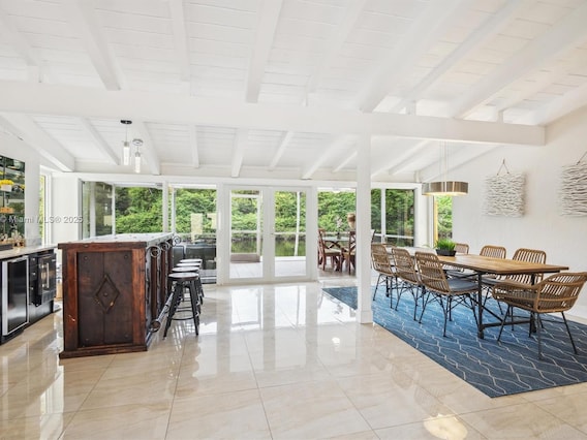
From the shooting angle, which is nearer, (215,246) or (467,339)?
(467,339)

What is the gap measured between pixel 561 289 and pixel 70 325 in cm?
464

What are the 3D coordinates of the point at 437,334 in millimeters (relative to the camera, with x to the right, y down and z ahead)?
(1619, 1285, 3765)

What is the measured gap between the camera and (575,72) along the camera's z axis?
4.04 m

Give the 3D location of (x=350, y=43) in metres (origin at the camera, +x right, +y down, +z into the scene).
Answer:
(0.56, -1.73, 3.26)

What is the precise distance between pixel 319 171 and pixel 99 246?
469 centimetres

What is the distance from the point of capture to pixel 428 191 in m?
4.88

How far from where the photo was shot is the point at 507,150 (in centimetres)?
567

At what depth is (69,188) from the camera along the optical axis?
5832 mm

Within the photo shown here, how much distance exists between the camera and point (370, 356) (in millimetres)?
3112

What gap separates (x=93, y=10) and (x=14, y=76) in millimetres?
1903

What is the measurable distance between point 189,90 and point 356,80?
6.31ft

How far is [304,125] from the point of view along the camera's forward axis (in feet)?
12.8

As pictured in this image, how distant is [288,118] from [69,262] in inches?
107

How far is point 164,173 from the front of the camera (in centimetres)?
611

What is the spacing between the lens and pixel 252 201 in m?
6.61

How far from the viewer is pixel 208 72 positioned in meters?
3.66

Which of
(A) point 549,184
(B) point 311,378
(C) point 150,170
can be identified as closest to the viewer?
(B) point 311,378

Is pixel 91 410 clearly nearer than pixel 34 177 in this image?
Yes

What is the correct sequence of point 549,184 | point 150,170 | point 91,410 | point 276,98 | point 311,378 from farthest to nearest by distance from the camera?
point 150,170
point 549,184
point 276,98
point 311,378
point 91,410

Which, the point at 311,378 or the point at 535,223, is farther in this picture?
the point at 535,223

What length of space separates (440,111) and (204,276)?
508 cm

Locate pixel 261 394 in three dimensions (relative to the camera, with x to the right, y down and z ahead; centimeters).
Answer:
(-23, 128, 241)
